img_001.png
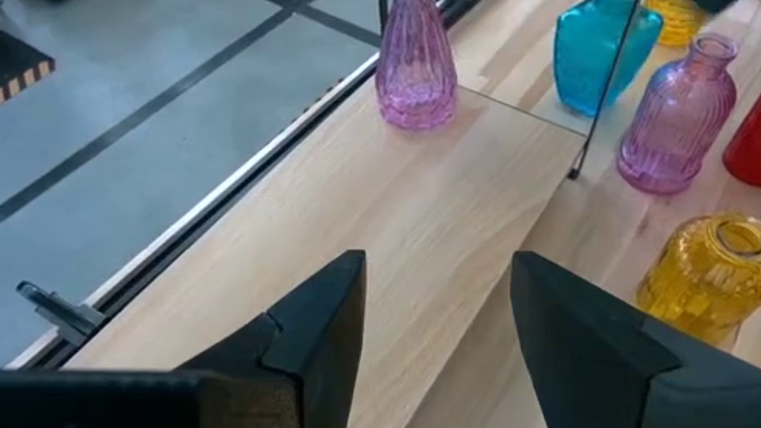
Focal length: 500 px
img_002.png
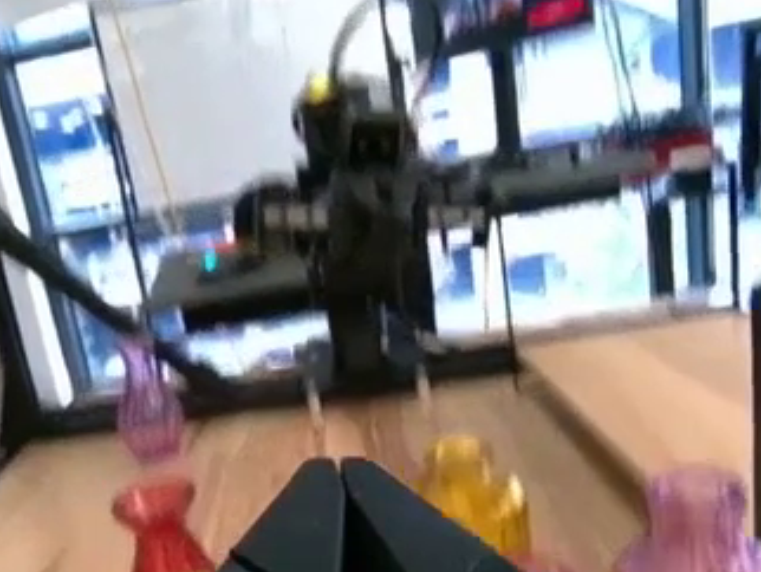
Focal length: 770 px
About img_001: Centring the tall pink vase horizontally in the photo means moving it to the left.
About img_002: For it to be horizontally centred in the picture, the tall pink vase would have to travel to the right.
